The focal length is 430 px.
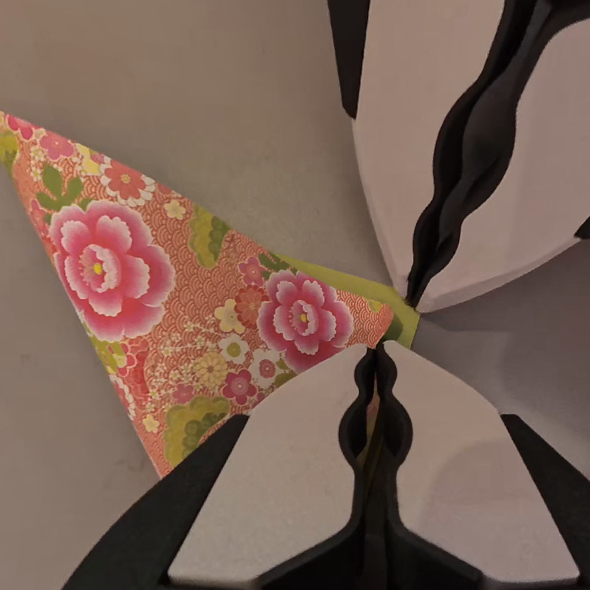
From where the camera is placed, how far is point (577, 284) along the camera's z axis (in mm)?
132

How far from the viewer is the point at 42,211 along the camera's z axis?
130mm

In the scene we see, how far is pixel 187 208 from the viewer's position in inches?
5.16

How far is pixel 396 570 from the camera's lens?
0.065 metres

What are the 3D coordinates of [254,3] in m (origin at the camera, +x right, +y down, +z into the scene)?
(-0.009, -0.096, 0.175)

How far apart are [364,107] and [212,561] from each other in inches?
3.88

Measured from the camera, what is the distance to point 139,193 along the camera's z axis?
12.7 cm

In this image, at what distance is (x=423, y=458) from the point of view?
75 millimetres

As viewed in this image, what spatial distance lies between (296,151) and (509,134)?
0.073m

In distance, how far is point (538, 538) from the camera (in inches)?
2.18

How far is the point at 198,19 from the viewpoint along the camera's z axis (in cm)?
17.8

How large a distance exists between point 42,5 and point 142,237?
0.113 meters

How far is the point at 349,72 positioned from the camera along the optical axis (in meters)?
0.106

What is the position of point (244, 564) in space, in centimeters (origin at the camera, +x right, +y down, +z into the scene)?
(-0.7, 4.1, 6.1)

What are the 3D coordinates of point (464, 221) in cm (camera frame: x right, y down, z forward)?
(4.2, -1.7, 10.4)
